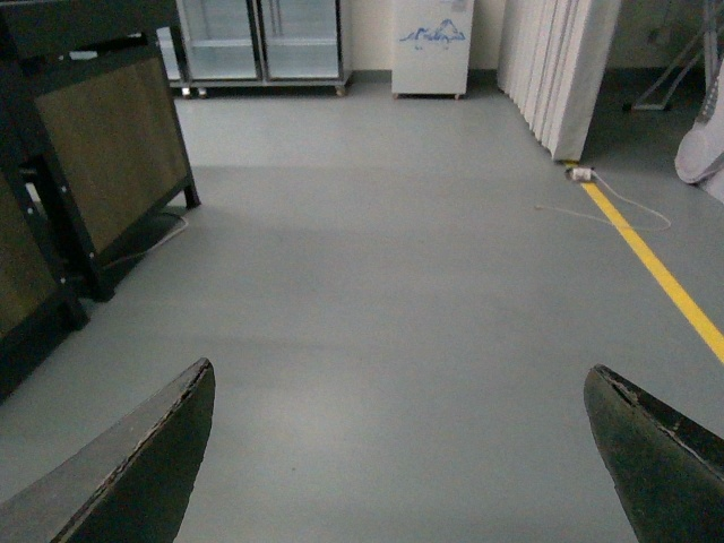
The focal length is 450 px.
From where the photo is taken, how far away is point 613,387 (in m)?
0.09

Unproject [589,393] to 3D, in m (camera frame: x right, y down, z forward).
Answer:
(0.050, 0.025, 0.098)

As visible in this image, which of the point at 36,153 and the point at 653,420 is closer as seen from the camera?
the point at 653,420

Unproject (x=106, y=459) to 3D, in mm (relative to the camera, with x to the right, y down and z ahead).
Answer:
(-39, 28, 68)

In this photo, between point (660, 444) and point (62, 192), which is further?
point (62, 192)

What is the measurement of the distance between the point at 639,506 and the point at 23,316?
4.059 feet

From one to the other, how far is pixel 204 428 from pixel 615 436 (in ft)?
0.27

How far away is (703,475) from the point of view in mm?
69

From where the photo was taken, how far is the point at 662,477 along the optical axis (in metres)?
0.08

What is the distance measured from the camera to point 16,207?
990 millimetres

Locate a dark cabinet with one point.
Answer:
[103, 148]

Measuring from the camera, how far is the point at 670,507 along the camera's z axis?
0.248 ft

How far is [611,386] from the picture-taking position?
0.09 meters

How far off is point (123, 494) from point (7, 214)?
1.18 meters

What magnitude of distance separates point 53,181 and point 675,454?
1308 mm

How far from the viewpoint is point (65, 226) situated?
3.726ft

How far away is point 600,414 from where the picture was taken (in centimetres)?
9.3
